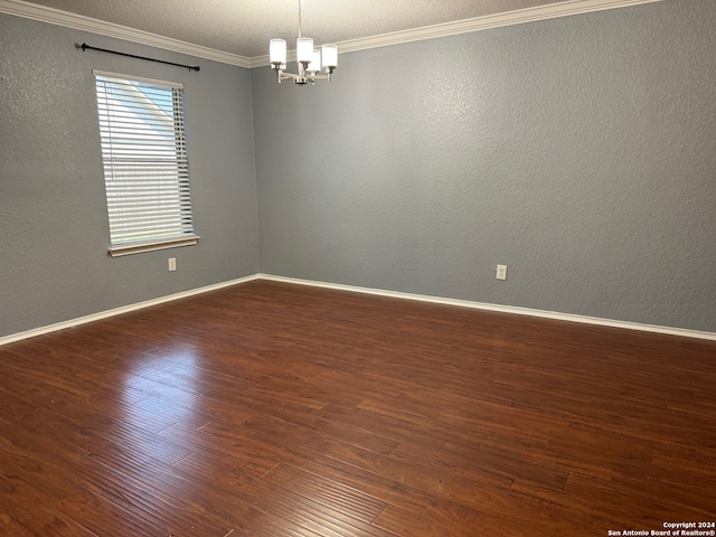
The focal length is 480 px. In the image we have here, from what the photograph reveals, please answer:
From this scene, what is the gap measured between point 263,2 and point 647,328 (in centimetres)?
359

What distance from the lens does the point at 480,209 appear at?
405 cm

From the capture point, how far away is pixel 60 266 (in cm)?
368

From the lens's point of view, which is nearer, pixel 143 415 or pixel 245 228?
pixel 143 415

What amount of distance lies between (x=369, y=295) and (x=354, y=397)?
7.20 ft

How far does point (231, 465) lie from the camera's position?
6.31 ft

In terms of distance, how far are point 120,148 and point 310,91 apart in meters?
1.84

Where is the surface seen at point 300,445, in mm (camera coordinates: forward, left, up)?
(2062, 249, -767)

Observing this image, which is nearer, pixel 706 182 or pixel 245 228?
pixel 706 182

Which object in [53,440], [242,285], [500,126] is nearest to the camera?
[53,440]

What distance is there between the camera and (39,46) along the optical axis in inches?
134

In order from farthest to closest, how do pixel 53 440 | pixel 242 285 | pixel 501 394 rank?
pixel 242 285 → pixel 501 394 → pixel 53 440

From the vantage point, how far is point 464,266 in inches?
165

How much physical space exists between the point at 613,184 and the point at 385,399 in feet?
7.87

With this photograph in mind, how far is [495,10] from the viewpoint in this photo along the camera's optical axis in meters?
3.58

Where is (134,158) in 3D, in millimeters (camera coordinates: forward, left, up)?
(4105, 1922, 949)

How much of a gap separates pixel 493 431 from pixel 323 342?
1.48 meters

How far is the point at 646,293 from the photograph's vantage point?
3498mm

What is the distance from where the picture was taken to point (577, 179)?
3627 mm

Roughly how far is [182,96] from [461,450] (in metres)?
3.96

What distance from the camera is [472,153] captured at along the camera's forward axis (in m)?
4.00

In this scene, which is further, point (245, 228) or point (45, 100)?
point (245, 228)

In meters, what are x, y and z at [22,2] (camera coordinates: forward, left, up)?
(3.23, 2.27, 1.80)
